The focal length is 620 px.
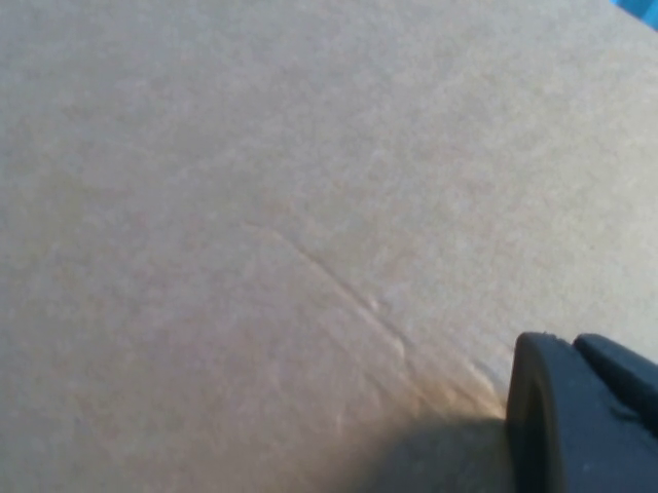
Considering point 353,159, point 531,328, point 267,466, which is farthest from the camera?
point 353,159

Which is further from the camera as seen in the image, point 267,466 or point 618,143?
point 618,143

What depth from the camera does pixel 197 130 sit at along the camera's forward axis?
0.532ft

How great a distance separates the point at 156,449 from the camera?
0.382ft

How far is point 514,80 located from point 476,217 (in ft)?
0.197

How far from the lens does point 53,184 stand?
145 mm

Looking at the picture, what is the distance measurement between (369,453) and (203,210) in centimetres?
6.7

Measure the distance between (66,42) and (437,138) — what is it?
0.344ft

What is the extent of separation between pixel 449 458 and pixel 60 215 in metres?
0.099

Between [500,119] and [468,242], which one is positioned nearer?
[468,242]

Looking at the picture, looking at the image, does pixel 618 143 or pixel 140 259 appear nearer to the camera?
pixel 140 259

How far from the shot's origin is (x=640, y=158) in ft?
0.613

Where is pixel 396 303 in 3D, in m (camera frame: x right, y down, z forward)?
(0.015, 0.012, 0.144)

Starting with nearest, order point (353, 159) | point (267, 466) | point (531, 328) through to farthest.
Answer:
point (267, 466) < point (531, 328) < point (353, 159)

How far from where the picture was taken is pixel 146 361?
12.6cm

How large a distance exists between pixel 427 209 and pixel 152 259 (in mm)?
70

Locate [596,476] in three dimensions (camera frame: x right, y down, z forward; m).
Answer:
(0.031, 0.026, 0.073)

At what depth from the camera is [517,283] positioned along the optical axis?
6.02 inches

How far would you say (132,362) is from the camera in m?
0.125

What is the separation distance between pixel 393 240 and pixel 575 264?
4.7 cm

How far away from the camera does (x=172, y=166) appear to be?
15.4cm

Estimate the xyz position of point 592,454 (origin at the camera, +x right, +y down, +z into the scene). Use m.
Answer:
(0.032, 0.025, 0.078)

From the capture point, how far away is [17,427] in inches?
4.50
